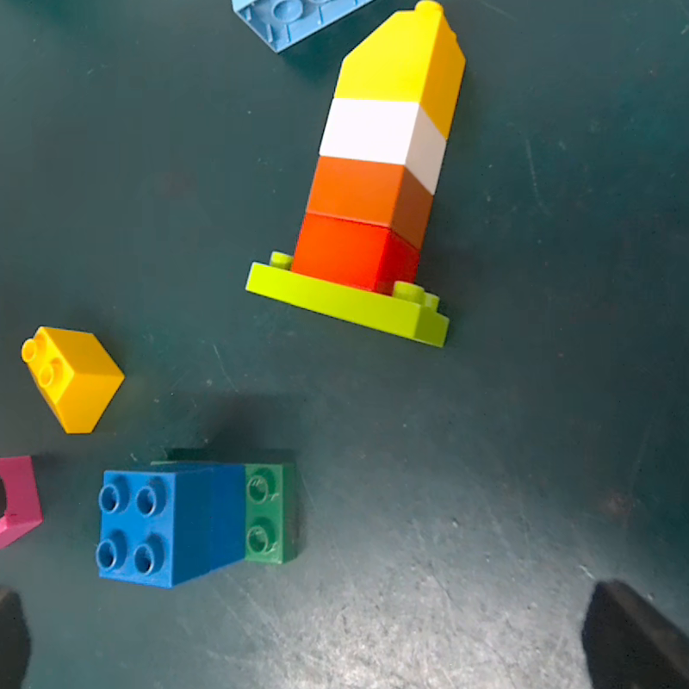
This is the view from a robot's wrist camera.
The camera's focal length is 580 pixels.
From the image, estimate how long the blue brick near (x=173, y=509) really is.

roughly 49 millimetres

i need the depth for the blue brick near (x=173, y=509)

roughly 184 millimetres

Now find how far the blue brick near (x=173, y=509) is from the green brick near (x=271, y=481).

roughly 41 millimetres

